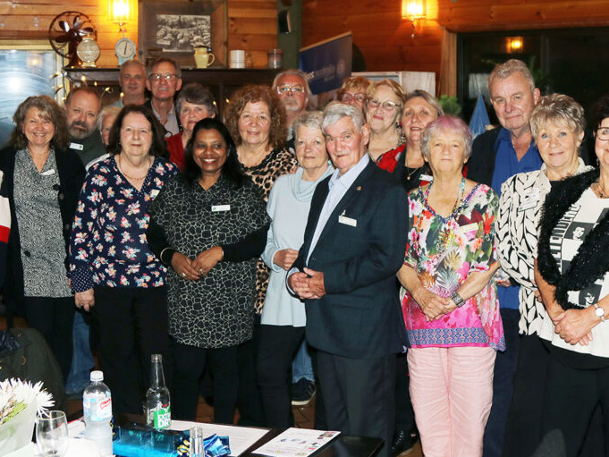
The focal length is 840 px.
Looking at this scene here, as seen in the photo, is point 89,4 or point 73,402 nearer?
point 73,402

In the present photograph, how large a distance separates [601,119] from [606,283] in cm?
55

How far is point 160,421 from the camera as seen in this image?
2.34m

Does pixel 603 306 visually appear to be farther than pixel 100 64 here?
No

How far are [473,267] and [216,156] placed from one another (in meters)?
1.21

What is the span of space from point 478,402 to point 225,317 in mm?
1109

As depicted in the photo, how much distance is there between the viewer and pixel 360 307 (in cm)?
320

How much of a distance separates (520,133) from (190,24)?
596 centimetres

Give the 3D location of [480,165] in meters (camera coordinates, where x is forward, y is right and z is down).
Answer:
(3.68, 0.78, -0.28)

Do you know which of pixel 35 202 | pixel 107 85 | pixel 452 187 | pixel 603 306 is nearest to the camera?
pixel 603 306

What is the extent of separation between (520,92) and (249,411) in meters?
1.85

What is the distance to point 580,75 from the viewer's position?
725cm

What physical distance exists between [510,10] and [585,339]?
17.3 ft

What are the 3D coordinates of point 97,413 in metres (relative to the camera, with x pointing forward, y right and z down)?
(2.18, -0.53, 0.47)

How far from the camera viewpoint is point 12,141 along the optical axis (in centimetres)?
442

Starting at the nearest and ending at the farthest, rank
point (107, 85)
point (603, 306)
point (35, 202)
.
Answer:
1. point (603, 306)
2. point (35, 202)
3. point (107, 85)

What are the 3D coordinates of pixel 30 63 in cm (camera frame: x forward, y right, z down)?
(883, -281, -170)

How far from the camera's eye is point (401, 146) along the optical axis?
4.08 metres

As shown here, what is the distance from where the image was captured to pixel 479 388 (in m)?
3.28

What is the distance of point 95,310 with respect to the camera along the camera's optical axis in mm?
3900

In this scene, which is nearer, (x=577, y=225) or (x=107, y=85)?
(x=577, y=225)

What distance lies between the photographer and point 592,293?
2.73 meters

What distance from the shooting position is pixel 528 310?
9.96ft
